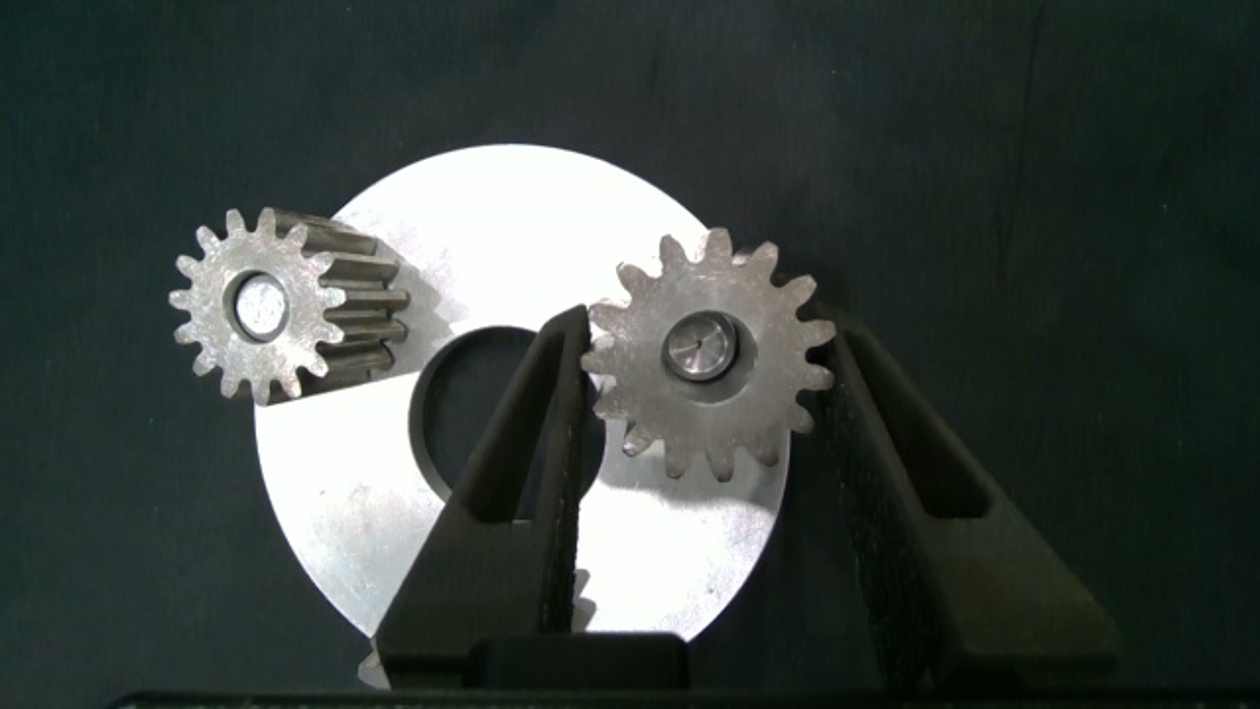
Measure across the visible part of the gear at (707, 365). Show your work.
Actual size ≈ 3.5 cm
Endpoints: (701, 450), (719, 228)
Apparent size = √((719 - 701)² + (450 - 228)²) = 223 px
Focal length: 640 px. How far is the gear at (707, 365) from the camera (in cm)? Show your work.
Distance = focal length × actual size / apparent size = 640 × 3.5 / 223 = 10.0 cm
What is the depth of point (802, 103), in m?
0.150
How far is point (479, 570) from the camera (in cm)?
7.1
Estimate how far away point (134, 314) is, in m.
0.177
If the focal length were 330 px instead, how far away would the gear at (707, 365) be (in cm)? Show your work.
Distance = focal length × actual size / apparent size = 330 × 3.5 / 223 = 5.2 cm
